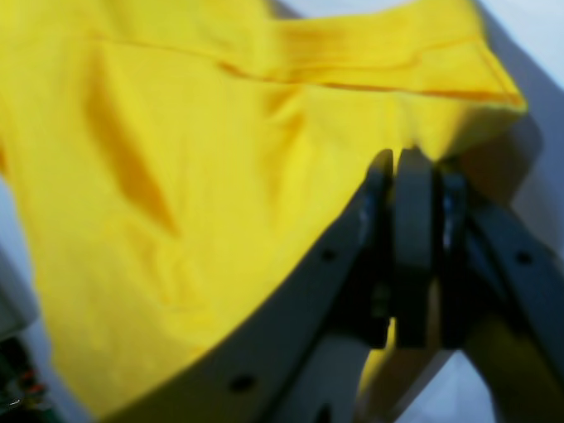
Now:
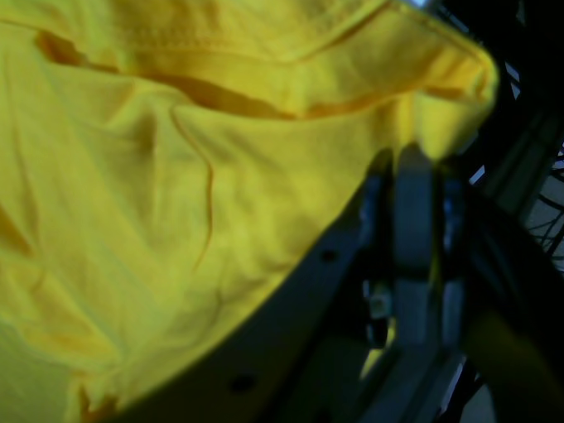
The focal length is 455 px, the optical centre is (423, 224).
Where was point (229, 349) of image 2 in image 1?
on the gripper
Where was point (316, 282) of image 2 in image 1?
on the gripper
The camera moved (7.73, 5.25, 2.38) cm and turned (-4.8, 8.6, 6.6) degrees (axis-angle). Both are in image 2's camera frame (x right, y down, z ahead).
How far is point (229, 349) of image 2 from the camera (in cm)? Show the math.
Same point in image 1: it moves with the camera, so can't triangulate
Estimated depth ≈ 6.3 cm
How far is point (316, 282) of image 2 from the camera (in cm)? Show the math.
Same point in image 1: it moves with the camera, so can't triangulate
Estimated depth ≈ 7.6 cm
